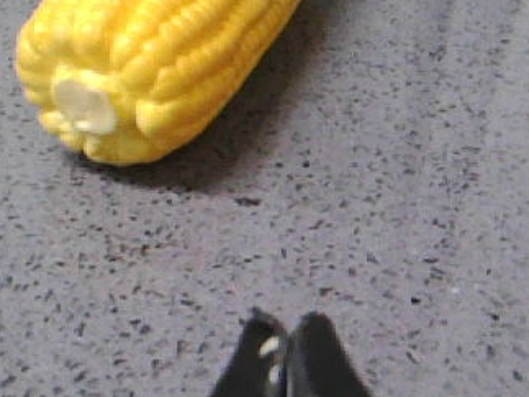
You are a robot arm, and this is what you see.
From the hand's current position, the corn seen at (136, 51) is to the left.
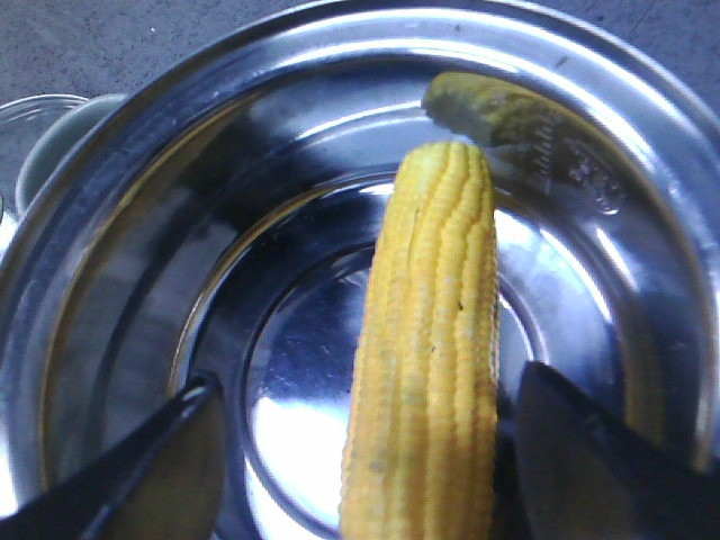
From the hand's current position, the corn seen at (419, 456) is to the right.
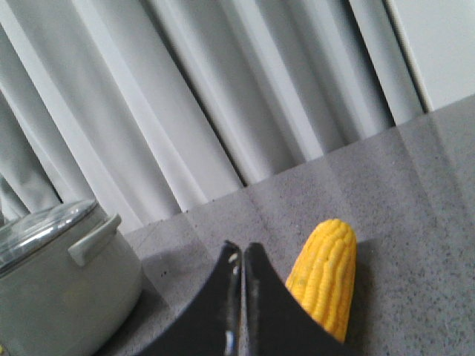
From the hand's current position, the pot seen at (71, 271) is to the left.
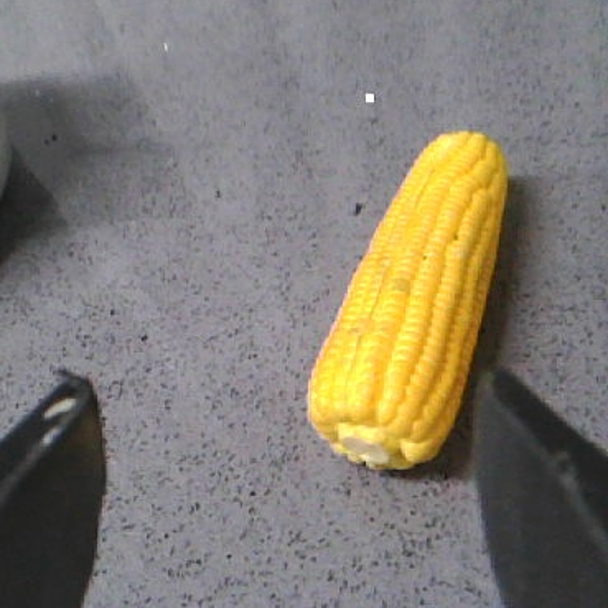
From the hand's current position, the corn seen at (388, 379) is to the right.
